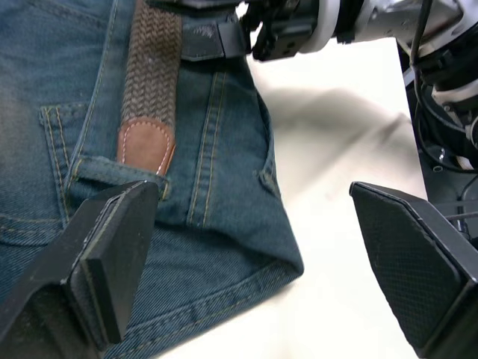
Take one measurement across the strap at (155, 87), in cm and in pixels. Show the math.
Actual span ≈ 3.6 cm
Endpoints: (125, 84), (176, 90)
Span in pixels = sqrt((176 - 125)^2 + (90 - 84)^2) = 51 px
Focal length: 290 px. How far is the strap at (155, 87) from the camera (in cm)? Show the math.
Distance from the camera = focal length * actual span / span in pixels = 290 * 3.6 / 51 = 20.5 cm
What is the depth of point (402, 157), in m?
0.31
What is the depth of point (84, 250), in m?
0.06
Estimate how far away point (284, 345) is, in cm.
18.2
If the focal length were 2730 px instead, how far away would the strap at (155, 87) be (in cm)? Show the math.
Distance from the camera = focal length * actual span / span in pixels = 2730 * 3.6 / 51 = 192.7 cm
